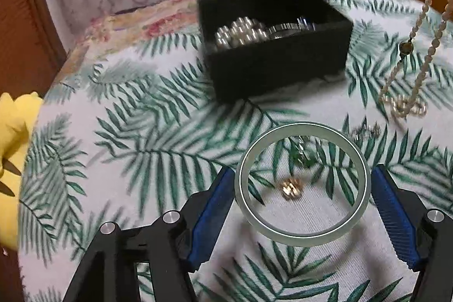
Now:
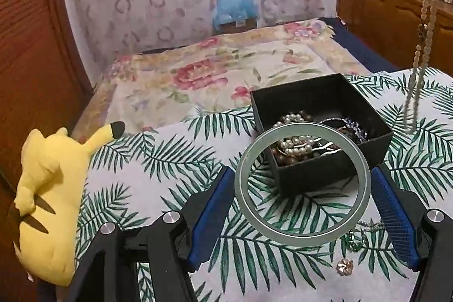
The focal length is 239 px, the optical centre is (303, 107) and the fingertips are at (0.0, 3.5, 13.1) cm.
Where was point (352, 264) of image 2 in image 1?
[301, 184]
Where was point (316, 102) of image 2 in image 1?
[271, 10]
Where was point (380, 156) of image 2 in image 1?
[339, 51]
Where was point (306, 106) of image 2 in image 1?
[260, 13]
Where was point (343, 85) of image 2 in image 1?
out of view
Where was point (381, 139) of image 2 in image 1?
[339, 29]
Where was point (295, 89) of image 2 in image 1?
out of view
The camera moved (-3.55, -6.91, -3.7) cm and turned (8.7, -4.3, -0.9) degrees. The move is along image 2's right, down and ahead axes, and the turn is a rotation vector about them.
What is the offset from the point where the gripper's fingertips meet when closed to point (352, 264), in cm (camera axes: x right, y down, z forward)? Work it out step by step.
Same point in image 1: (301, 184)
Lens distortion: too large to triangulate
Depth by eye: about 18.1 cm
Right of the camera: about 4.4 cm
Down from the camera: about 14.3 cm
From the fingertips = (right, down, depth) - fingertips = (4.4, 14.3, 18.1) - (0.0, 3.5, 13.1) = (4.4, 10.8, 5.0) cm
Would the fingertips close on that exact spot? no
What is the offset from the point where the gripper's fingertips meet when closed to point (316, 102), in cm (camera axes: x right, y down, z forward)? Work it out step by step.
Same point in image 1: (271, 10)
Lens distortion: too large to triangulate
Depth by eye: about 33.5 cm
Right of the camera = (x - centre x) * depth / focal length = (316 - 303) * 33.5 / 239 = 1.8 cm
Down from the camera = (y - centre y) * depth / focal length = (102 - 107) * 33.5 / 239 = -0.7 cm
From the fingertips = (right, down, depth) - fingertips = (1.8, -0.7, 33.5) - (0.0, 3.5, 13.1) = (1.8, -4.2, 20.4) cm
Would the fingertips close on that exact spot? no
